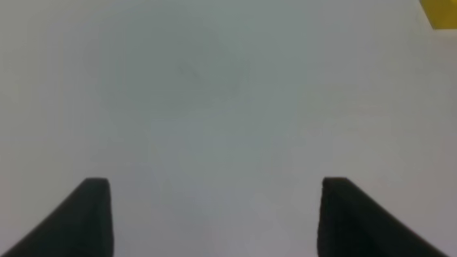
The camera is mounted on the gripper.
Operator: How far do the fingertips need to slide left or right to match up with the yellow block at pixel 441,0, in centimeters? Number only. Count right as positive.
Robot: 22.1
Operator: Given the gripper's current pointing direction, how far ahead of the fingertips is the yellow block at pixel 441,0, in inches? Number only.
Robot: 14.1
